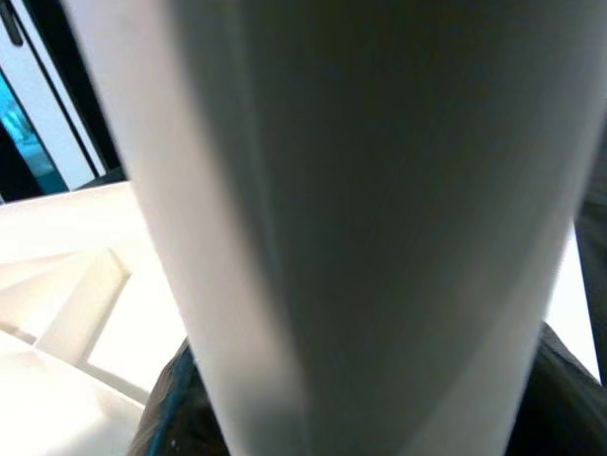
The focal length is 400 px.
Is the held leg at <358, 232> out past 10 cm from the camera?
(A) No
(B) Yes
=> A
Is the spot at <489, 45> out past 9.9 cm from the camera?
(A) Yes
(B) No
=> B
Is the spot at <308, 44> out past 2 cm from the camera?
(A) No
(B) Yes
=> B
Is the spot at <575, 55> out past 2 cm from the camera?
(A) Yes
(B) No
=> A
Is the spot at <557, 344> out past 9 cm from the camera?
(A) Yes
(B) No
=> B
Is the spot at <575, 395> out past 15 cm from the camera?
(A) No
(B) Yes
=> A
